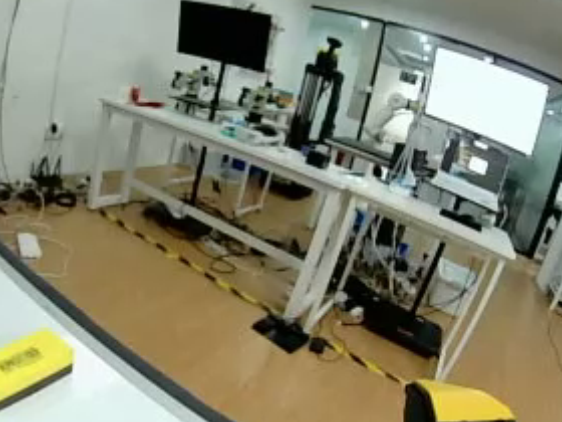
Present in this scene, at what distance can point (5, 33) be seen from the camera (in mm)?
2046

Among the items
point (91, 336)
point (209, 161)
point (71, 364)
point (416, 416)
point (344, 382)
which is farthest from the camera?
point (209, 161)

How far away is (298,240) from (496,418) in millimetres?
3129

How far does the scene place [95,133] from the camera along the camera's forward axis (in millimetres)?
3050

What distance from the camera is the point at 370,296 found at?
8.264ft

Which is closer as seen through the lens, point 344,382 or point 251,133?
point 344,382

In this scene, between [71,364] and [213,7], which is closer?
[71,364]

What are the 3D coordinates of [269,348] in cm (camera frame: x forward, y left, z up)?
(181.1, 2.9, -60.3)

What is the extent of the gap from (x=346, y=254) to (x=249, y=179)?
159.9cm

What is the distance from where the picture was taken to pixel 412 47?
17.751 feet

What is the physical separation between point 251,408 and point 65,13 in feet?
8.755

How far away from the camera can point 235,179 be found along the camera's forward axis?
412.9cm

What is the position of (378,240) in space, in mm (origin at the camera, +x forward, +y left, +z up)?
(3020, -714, -207)

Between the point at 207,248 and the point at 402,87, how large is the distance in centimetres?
418.3

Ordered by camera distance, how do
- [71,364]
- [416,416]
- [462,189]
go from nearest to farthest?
[416,416], [71,364], [462,189]

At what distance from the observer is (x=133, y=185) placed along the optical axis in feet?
9.301

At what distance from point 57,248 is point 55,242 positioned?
62 millimetres

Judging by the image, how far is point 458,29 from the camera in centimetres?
508.2

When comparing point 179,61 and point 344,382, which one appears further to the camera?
point 179,61

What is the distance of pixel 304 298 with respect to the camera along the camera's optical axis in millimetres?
2022

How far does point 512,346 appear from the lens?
245.9cm

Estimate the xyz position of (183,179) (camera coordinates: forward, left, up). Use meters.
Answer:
(3.735, 0.872, 0.281)

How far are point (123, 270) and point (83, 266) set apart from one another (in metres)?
0.209
